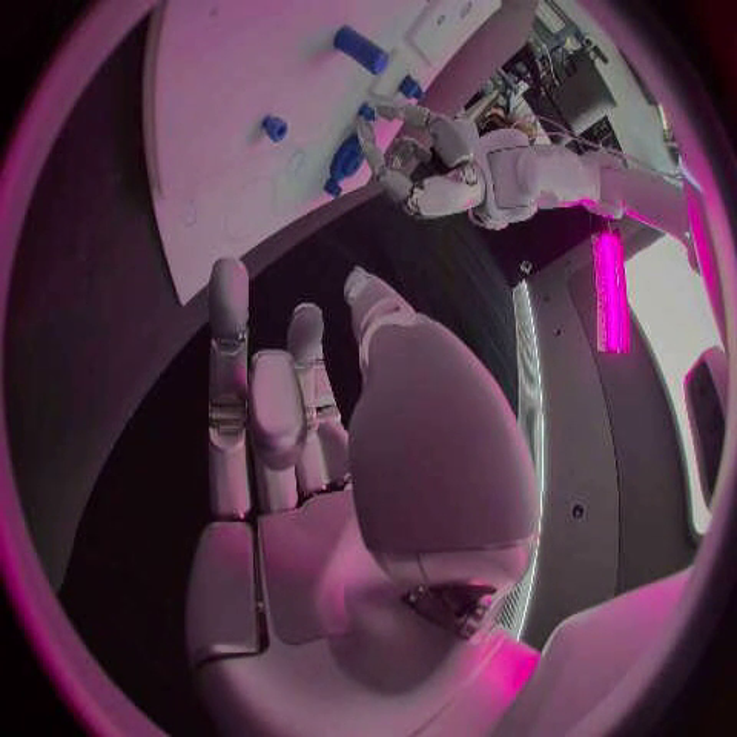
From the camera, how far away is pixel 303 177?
19.7 centimetres

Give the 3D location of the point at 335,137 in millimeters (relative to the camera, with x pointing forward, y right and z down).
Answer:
(180, -32, -213)

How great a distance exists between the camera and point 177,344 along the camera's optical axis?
0.202m

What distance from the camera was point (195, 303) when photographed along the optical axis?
20.8cm

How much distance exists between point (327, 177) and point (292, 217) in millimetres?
68

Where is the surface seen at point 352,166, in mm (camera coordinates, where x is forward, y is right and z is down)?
(236, -15, -225)

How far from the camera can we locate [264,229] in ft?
0.695

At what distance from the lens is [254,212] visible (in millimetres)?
172

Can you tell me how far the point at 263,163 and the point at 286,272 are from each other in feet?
0.656

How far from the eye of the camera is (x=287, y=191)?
195mm

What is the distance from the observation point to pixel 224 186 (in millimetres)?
115

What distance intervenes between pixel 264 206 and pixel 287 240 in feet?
0.505

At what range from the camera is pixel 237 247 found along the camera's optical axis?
18.8 cm

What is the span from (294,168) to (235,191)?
0.239 ft

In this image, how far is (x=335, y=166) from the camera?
0.220 metres

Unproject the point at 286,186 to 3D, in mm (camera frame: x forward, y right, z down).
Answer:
(185, -84, -160)
